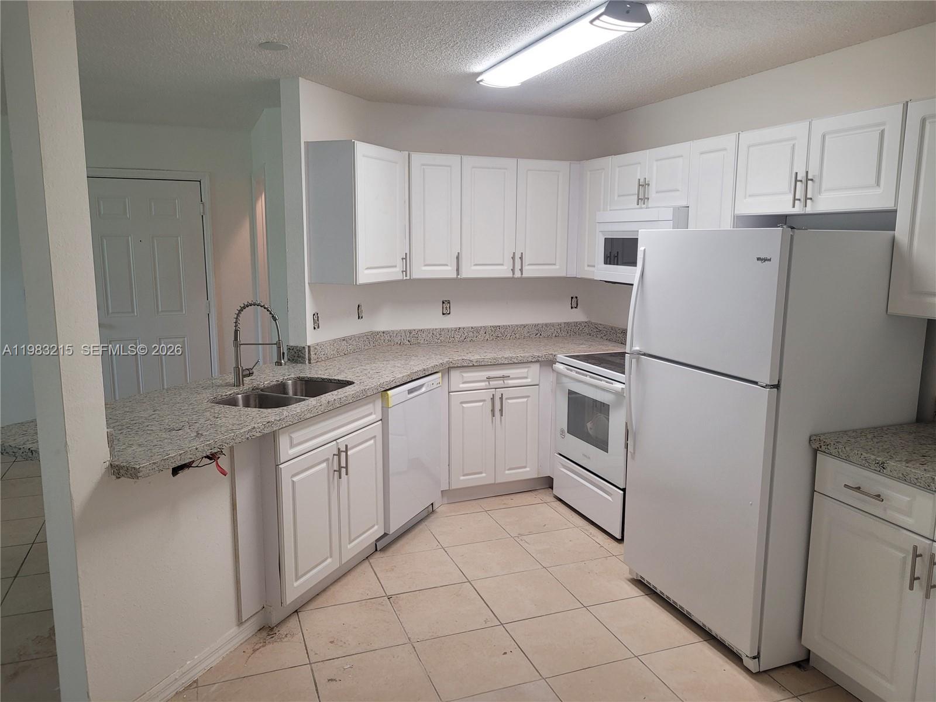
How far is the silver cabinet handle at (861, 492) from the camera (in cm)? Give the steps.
Opposite edges: (843, 484), (883, 500)
True size: about 14.6 cm
Size in the image = sqrt((883 - 843)^2 + (500 - 484)^2) = 43 px
Focal length: about 700 px
Distance from the camera = focal length * true size / size in the image = 700 * 14.6 / 43 = 237.7 cm
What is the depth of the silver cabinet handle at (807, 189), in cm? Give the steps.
Opposite edges: (808, 171), (805, 208)
True size: about 15.4 cm
Size in the image = sqrt((808 - 805)^2 + (208 - 171)^2) = 37 px
Distance from the camera = focal length * true size / size in the image = 700 * 15.4 / 37 = 291.4 cm
